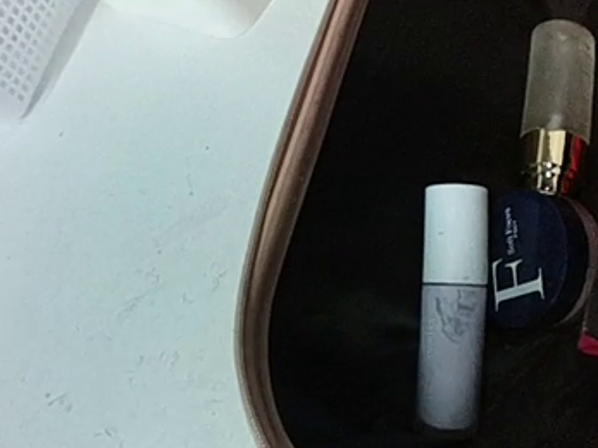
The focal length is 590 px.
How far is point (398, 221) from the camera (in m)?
0.27
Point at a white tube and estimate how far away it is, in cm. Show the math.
Pixel: (455, 209)
Endpoints: (448, 430), (459, 185)
Span in pixels = √((459 - 448)² + (430 - 185)²) = 245 px
Actual span ≈ 11.1 cm
Depth = focal length × actual span / span in pixels = 590 × 11.1 / 245 = 26.7 cm
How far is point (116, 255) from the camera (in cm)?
42.2
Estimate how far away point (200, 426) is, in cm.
35.5
